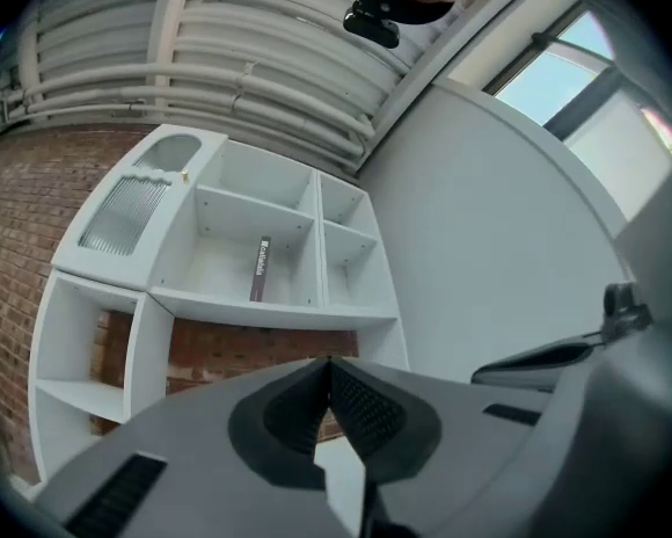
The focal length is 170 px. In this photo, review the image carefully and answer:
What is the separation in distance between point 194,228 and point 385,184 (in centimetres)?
125.7

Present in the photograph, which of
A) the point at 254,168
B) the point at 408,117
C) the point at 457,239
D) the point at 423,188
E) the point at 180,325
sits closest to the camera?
the point at 180,325

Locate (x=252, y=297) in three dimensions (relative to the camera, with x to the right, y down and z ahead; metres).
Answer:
(-0.219, 0.075, 0.425)

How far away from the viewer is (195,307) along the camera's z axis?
0.334 metres

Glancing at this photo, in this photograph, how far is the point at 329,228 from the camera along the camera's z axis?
0.623m

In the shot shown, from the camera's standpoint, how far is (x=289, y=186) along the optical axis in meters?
0.762

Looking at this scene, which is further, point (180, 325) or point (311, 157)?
point (311, 157)

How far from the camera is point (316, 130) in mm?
1035

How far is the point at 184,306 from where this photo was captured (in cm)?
32.4

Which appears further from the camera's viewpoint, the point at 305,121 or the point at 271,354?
the point at 305,121

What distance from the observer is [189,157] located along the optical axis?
40.0 cm

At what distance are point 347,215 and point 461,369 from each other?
0.940 metres

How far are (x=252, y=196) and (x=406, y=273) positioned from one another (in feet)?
3.032

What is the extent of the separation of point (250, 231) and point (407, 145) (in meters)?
1.244

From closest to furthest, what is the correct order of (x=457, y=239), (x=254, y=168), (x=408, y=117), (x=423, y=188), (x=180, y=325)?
(x=180, y=325)
(x=254, y=168)
(x=457, y=239)
(x=423, y=188)
(x=408, y=117)

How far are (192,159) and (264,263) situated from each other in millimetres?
418

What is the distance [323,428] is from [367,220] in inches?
35.30

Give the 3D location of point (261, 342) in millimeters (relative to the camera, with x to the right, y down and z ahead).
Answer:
(-271, 271, 579)

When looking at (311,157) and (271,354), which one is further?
(311,157)

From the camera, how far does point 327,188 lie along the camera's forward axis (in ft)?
2.605

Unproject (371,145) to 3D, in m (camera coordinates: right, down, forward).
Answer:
(0.308, -1.039, 1.286)

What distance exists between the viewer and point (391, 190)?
1182 millimetres

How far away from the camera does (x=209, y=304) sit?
312mm
